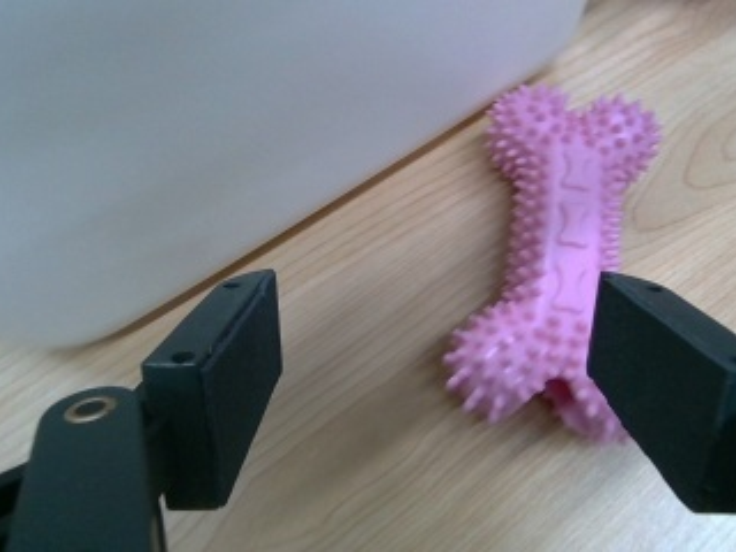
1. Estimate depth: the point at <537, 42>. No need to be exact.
Depth: 18 centimeters.
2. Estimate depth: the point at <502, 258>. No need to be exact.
Depth: 17 centimeters.
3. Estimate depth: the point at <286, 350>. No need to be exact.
Depth: 17 centimeters.
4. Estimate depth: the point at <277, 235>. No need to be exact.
Depth: 19 centimeters.
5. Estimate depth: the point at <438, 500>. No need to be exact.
Depth: 14 centimeters.
